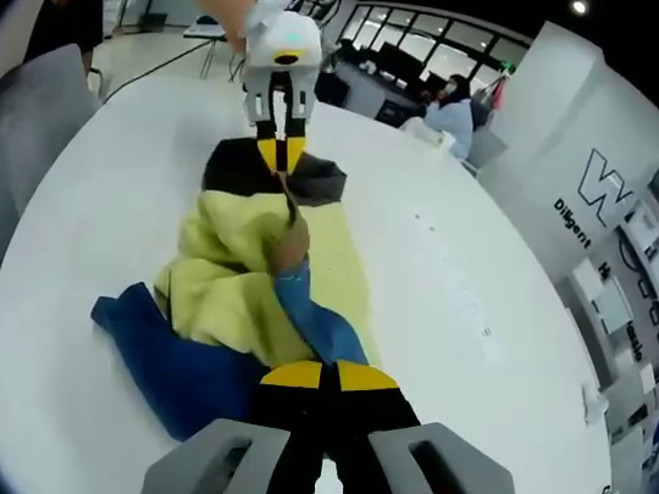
1. Is the distance from the camera to the point at column 433, row 67 smaller than the distance from the camera to the point at column 187, row 110? (Y/N)
N
2. Less than 90 centimeters from the camera: is that where the point at column 385, row 44 is? (Y/N)
N
3. Relative to the camera, is the point at column 322, row 328 nearer than the point at column 180, row 251? (Y/N)
Y
4. camera to the point at column 106, row 297 distance pls
Report lengths in cm. A rough figure will do. Leave out the unit.
15
5. Is distance camera to the point at column 304, row 31 smaller than 8.6 centimeters? (Y/N)
N
6. Tell me the distance between the point at column 322, row 328 and the point at column 433, row 67. Report lengths in cm. A rough figure will do. Leave out the unit.
469
7. What is the direct line distance between the point at column 304, row 31 and the point at column 385, row 44? Report lengths in cm. A rough figure will do. Leave out the unit.
287
